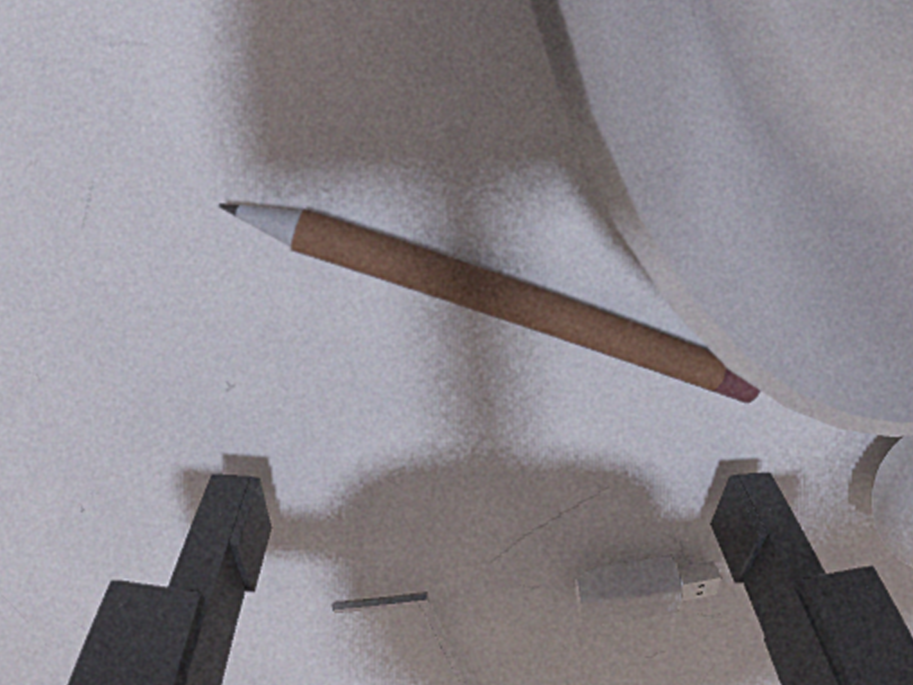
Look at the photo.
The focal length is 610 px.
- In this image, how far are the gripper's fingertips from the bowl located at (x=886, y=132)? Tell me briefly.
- Around 116 mm, I'd say.
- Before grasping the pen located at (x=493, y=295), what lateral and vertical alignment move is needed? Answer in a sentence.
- Move 4 mm to the left and 53 mm up.
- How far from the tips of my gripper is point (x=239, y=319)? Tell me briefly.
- Looks like 71 mm.
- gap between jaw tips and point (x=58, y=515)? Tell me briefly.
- Something like 132 mm.
